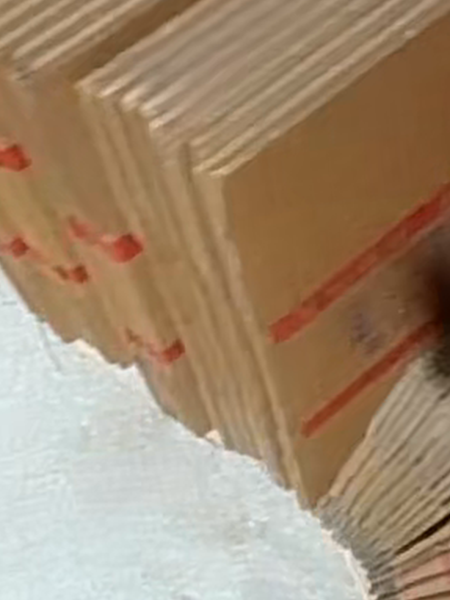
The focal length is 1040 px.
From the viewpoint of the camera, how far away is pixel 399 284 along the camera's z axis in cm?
106.0

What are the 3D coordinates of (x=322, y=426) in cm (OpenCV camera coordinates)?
(10.7, 13.8, 116.2)

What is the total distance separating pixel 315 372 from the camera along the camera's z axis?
1055mm

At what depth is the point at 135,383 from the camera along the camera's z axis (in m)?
1.43

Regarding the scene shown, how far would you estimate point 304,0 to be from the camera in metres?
0.77

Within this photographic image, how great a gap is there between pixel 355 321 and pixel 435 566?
25.0 centimetres

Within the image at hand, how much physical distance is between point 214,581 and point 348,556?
0.17 meters

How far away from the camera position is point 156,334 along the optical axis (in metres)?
1.14

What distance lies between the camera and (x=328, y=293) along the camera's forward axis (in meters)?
0.95

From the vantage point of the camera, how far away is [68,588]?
1.32m

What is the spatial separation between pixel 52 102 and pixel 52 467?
0.75m

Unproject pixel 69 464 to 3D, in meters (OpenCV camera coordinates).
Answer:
(-0.204, 0.214, 1.397)

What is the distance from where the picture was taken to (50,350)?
1460mm

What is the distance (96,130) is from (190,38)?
0.327 ft

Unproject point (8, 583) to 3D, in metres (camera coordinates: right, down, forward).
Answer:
(-0.268, 0.348, 1.328)

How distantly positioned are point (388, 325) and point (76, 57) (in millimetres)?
495

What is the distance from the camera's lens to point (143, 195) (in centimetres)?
83.7
